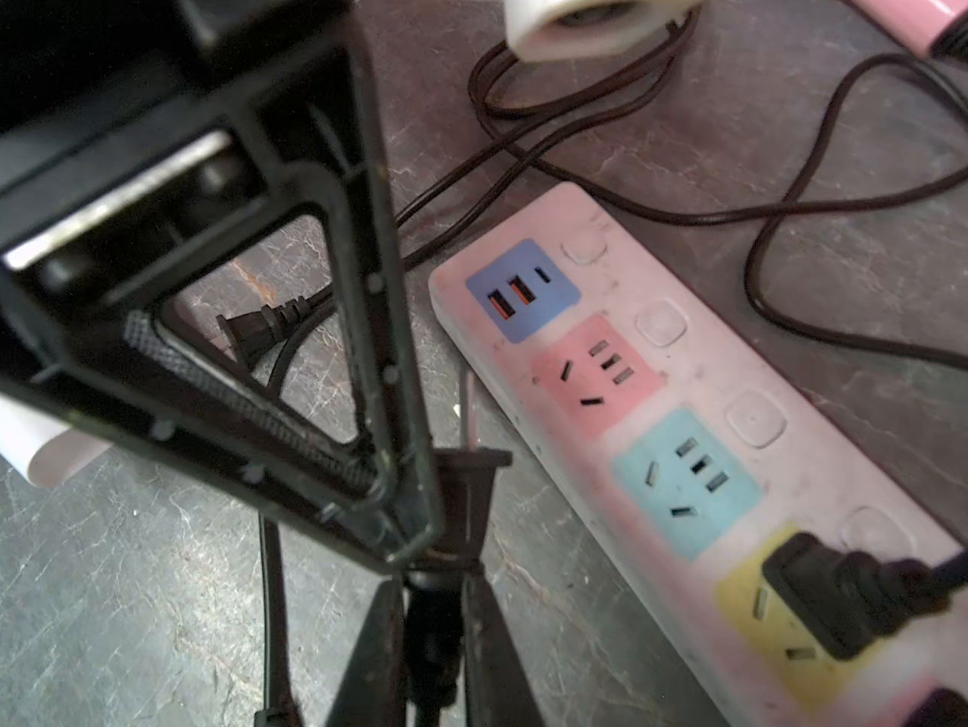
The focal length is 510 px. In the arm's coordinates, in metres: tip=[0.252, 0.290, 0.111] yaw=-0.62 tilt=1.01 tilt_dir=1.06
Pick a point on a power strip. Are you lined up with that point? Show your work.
Power strip: pixel (697, 463)
Going straight down, the gripper lands at: (440, 614)
Offset right in the image ≈ 0.073 m
Offset up in the image ≈ 0.045 m
Image right, in the arm's axes = (cos(yaw), sin(yaw)) = (cos(-0.62), sin(-0.62)) = (0.814, -0.581)
Image up, in the arm's axes = (-sin(yaw), cos(yaw)) = (0.581, 0.814)
Move = offset right × image right + offset up × image up = 0.073 × (0.814, -0.581) + 0.045 × (0.581, 0.814) = (0.086, -0.006) m
New position = tip + move = (0.252, 0.290) + (0.086, -0.006) = (0.338, 0.284) m
Length of the move = √(0.086² + (-0.006)²) = 0.086 m
Lined up (within 0.02 m)? 0.086 ≥ 0.02, so no
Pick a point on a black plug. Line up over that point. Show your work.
Black plug: pixel (853, 596)
Going straight down, the gripper lands at: (440, 614)
Offset right in the image ≈ 0.098 m
Offset up in the image ≈ 0.007 m
Image right, in the arm's axes = (cos(yaw), sin(yaw)) = (cos(-0.62), sin(-0.62)) = (0.814, -0.581)
Image up, in the arm's axes = (-sin(yaw), cos(yaw)) = (0.581, 0.814)
Move = offset right × image right + offset up × image up = 0.098 × (0.814, -0.581) + 0.007 × (0.581, 0.814) = (0.084, -0.051) m
New position = tip + move = (0.252, 0.290) + (0.084, -0.051) = (0.336, 0.239) m
Length of the move = √(0.084² + (-0.051)²) = 0.098 m
Lined up before moving (within 0.02 m)? 0.098 ≥ 0.02, so no
